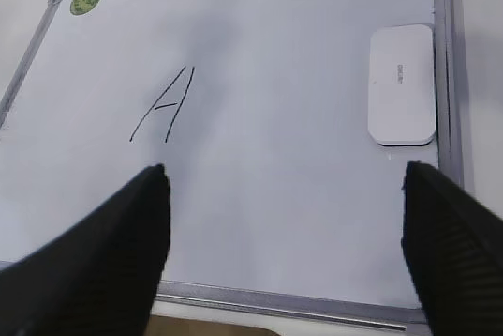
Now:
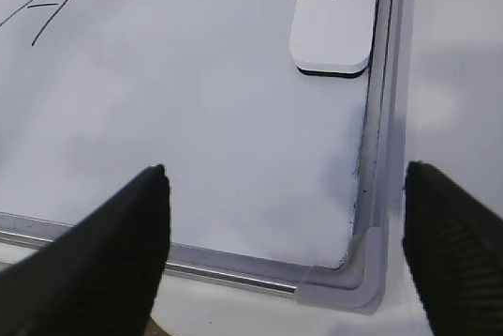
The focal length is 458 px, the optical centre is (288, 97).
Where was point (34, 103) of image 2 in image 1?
[179, 192]
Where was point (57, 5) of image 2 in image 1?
[177, 104]
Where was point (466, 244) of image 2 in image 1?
on the gripper
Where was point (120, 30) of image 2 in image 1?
[230, 122]
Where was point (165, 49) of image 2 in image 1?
[268, 135]
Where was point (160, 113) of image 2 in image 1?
[276, 192]
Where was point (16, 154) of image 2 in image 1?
[177, 235]
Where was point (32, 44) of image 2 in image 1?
[165, 141]
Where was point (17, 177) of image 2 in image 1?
[182, 254]
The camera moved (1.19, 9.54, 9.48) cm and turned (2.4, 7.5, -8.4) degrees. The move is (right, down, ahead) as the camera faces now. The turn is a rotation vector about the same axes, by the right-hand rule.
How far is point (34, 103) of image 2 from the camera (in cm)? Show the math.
Same point in image 1: (179, 192)
Lens distortion: small
With the camera's turn undone = (179, 192) rotated by (-2.4, -7.5, 8.4) degrees = (97, 194)
Disparity in y = 194 - 103 = 91 px
Pixels from centre = 194 - 97 = 97 px
Depth = (focal length × move down - pixels from centre × move ahead) / disparity = (458 × 9.54 - 97 × 9.48) / 91 = (4369.32 - 919.56) / 91 = 3449.76 / 91 = 37.9 cm
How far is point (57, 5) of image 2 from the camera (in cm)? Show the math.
Same point in image 1: (177, 104)
Lens distortion: small
With the camera's turn undone = (177, 104) rotated by (-2.4, -7.5, 8.4) degrees = (110, 102)
Disparity in y = 102 - 5 = 97 px
Pixels from centre = 102 - 97 = 5 px
Depth = (focal length × move down - pixels from centre × move ahead) / disparity = (458 × 9.54 - 5 × 9.48) / 97 = (4369.32 - 47.4) / 97 = 4321.92 / 97 = 44.6 cm
